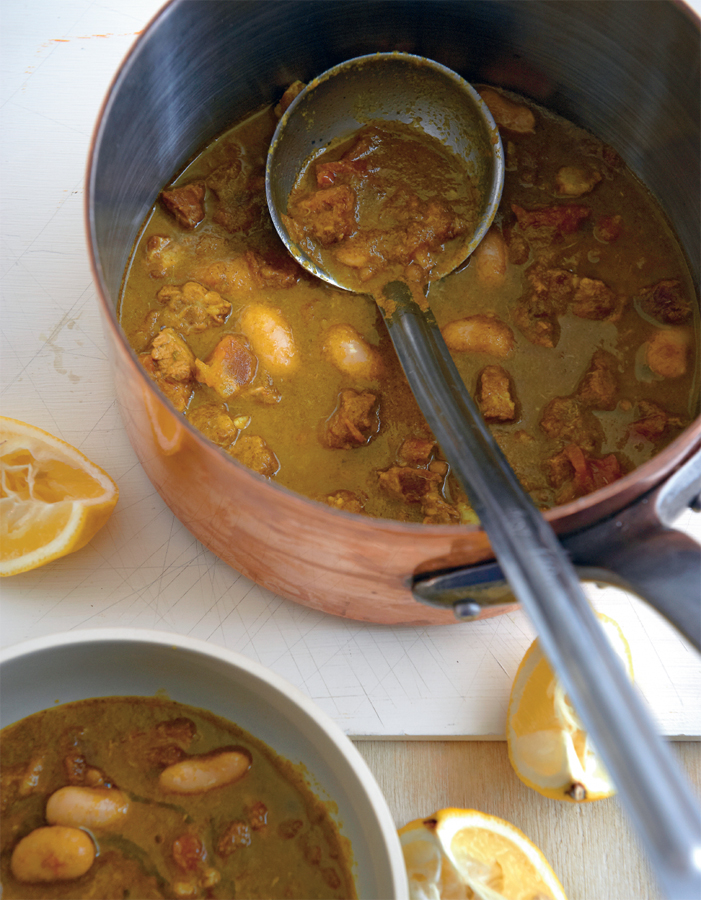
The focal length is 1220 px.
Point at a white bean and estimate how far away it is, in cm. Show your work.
Position in the image: (204, 772)
Endpoints: (159, 783), (250, 761)
Span in pixels = √((250 - 159)² + (783 - 761)²) = 94 px
Actual span ≈ 3.0 cm
Distance from the camera = focal length · actual span / span in pixels = 1220 · 3.0 / 94 = 38.9 cm
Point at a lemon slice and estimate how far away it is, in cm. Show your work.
Position in the image: (556, 729)
Endpoints: (556, 799), (598, 613)
Span in pixels = √((598 - 556)² + (799 - 613)²) = 191 px
Actual span ≈ 6.0 cm
Distance from the camera = focal length · actual span / span in pixels = 1220 · 6.0 / 191 = 38.3 cm
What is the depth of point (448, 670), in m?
0.404
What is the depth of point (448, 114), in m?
0.448
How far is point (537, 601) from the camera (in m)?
0.310
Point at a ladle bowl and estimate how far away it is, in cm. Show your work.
Position in the image: (391, 103)
Endpoints: (273, 137), (497, 133)
Span in pixels = √((497 - 273)² + (137 - 133)²) = 224 px
Actual span ≈ 8.2 cm
Distance from the camera = focal length · actual span / span in pixels = 1220 · 8.2 / 224 = 44.7 cm
